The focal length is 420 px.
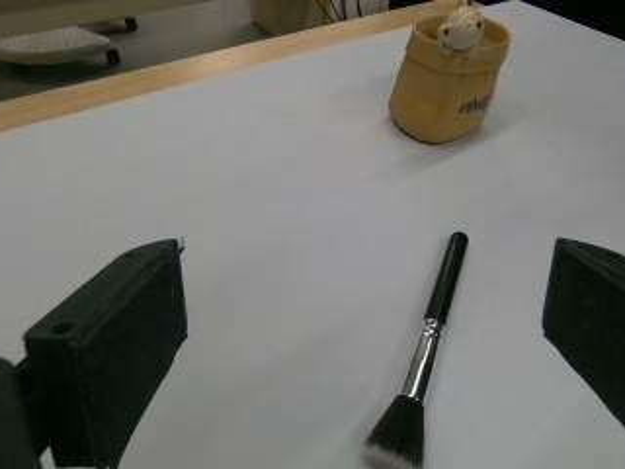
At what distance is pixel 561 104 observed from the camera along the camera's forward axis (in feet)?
1.314

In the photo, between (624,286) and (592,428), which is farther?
(592,428)

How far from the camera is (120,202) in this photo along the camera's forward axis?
0.288m

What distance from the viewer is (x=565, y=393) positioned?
20.2 centimetres

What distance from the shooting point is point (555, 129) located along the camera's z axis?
0.367 m

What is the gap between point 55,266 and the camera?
0.248 metres

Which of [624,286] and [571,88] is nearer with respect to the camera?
[624,286]

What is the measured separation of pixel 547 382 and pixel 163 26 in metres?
2.202

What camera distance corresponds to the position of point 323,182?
1.010ft

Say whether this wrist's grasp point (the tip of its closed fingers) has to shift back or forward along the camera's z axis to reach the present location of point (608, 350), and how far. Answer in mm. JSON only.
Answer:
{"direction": "back", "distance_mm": 37}

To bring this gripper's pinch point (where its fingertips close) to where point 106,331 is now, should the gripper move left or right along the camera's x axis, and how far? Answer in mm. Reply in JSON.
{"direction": "left", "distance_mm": 44}

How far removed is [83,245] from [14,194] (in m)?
0.077

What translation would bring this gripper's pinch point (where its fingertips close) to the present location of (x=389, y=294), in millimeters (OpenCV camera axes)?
(32, 28, 129)

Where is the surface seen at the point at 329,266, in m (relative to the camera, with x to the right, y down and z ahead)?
(0.010, 0.019, 0.254)

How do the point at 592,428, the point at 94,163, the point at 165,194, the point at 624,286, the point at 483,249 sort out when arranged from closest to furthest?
the point at 624,286 < the point at 592,428 < the point at 483,249 < the point at 165,194 < the point at 94,163

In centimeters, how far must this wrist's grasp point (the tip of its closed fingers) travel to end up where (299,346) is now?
11.8

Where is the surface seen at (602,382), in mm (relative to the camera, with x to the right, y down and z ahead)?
(54, 27, 77)

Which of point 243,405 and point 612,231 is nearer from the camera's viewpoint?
point 243,405

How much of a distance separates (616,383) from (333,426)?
0.138m

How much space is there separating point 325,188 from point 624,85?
36.3cm

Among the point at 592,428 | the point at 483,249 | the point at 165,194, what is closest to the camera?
the point at 592,428

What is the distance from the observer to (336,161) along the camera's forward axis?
327 millimetres

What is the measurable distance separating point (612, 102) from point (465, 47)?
22.4cm

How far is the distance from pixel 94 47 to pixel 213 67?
147.0cm

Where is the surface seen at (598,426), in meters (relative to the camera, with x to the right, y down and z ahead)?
(0.132, 0.089, 0.192)

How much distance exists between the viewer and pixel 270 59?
1.580 feet

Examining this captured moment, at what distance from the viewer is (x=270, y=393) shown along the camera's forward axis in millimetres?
199
